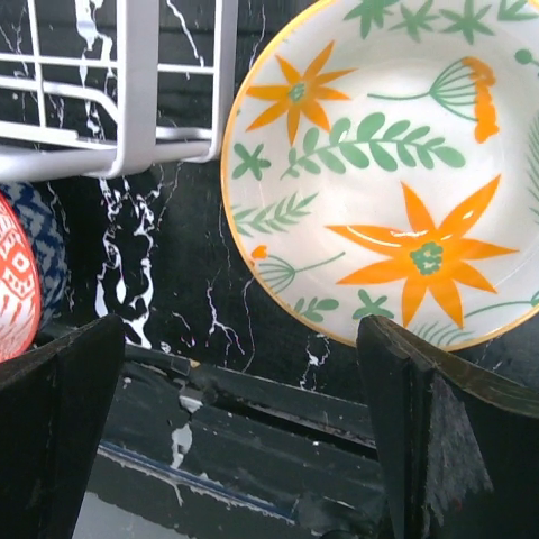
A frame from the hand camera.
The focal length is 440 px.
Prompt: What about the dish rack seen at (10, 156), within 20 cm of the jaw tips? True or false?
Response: true

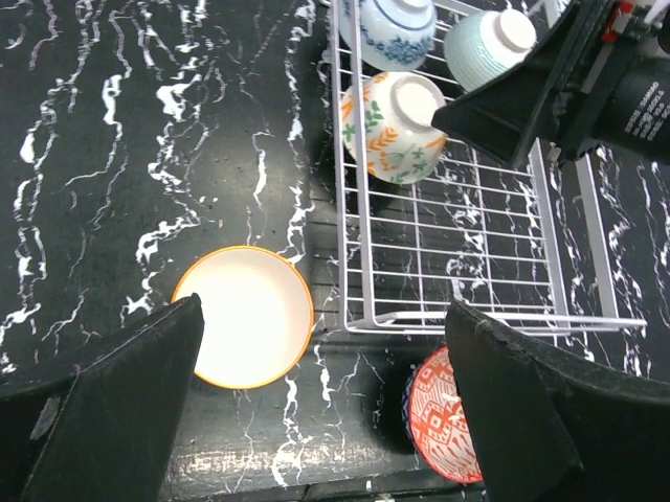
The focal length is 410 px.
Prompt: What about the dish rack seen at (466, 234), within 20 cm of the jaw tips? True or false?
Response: false

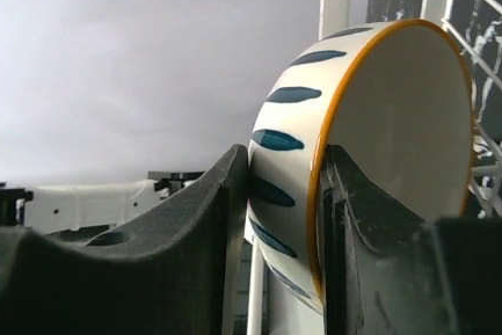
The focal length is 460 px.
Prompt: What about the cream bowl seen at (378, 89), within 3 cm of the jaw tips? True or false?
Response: false

